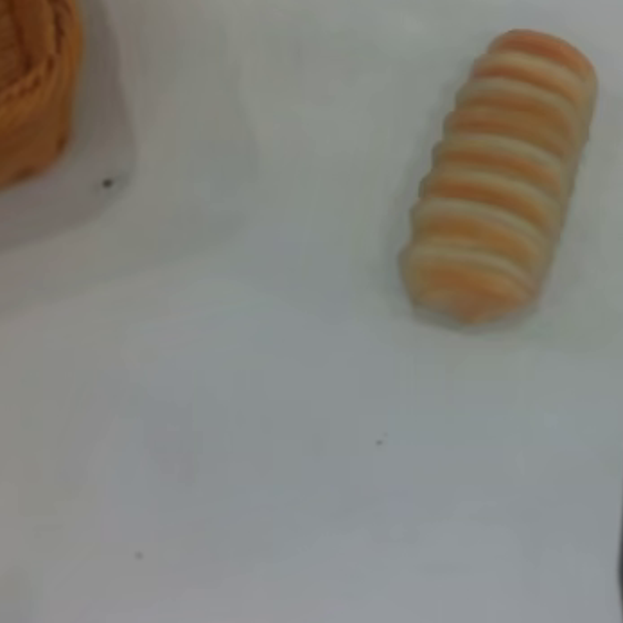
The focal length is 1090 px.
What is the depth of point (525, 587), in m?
0.427
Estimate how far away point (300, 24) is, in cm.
55.8
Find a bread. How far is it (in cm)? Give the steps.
Location: (500, 175)
Opposite edges: (458, 322), (540, 33)
Apparent size = √((540 − 458)² + (322 − 33)²) = 300 px
Actual size ≈ 14.0 cm
Depth = focal length × actual size / apparent size = 1090 × 14.0 / 300 = 50.9 cm
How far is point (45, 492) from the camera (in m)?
0.446
